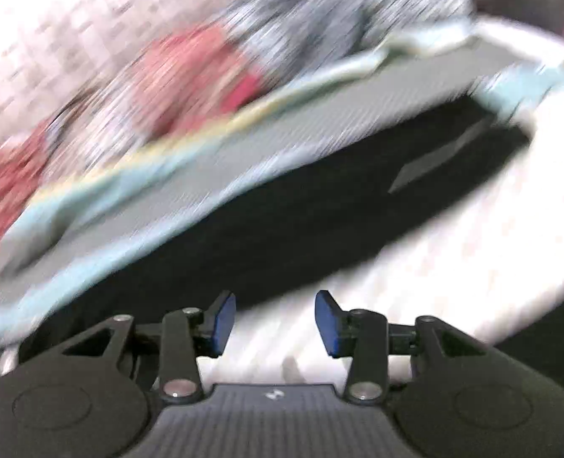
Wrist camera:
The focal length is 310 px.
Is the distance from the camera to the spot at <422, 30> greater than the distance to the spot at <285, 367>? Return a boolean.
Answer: true
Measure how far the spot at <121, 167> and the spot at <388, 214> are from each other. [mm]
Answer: 527 mm
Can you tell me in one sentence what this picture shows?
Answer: A black two-fingered gripper is above a pale surface with a long piece of dark fabric across it, and more cloth in grey, pale blue, red and other colours lies behind, all somewhat blurred.
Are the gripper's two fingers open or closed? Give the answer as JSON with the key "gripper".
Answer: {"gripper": "open"}
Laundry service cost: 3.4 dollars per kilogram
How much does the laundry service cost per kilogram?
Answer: 3.4 dollars
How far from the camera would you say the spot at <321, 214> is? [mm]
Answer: 293 mm
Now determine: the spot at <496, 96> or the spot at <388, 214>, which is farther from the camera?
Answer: the spot at <496, 96>
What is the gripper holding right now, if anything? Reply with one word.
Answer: Nothing
